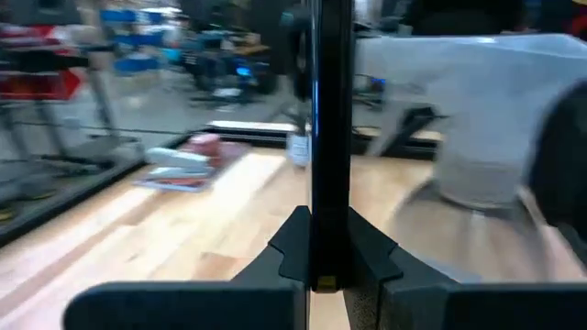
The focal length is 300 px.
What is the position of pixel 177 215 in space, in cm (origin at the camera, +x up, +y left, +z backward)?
(-7.7, 19.2, -47.9)

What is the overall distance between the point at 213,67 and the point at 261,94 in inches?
34.67

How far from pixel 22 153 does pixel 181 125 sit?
160.1cm

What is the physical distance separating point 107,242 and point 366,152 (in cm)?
50.4

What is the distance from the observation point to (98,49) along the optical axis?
286.1cm

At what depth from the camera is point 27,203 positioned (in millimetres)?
2351

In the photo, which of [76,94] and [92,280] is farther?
[76,94]

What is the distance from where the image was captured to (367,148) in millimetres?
650

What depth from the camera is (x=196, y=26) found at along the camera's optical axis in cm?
451.7

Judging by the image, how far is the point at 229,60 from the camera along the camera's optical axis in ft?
15.472

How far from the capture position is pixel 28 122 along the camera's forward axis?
289.6 cm

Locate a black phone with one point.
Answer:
[330, 137]

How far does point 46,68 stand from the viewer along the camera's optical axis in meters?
2.617

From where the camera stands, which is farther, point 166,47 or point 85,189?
point 166,47

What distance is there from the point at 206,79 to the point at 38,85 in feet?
7.730

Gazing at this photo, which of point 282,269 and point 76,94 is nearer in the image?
point 282,269

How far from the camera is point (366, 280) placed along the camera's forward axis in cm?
7.1

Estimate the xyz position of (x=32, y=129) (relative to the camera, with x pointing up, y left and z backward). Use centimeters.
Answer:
(38.6, 263.0, -293.2)
